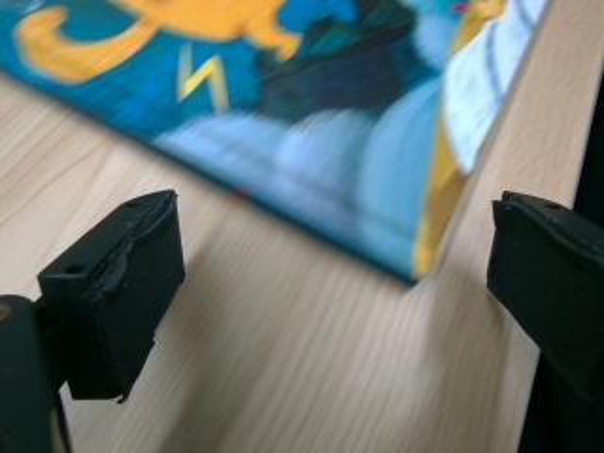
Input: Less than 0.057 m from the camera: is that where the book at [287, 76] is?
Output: nope
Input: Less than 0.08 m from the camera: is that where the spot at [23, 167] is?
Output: nope
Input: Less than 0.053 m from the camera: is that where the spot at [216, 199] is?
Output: nope
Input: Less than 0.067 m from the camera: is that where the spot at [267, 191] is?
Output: nope
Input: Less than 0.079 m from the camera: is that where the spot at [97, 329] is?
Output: yep
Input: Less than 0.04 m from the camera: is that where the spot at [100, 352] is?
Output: nope
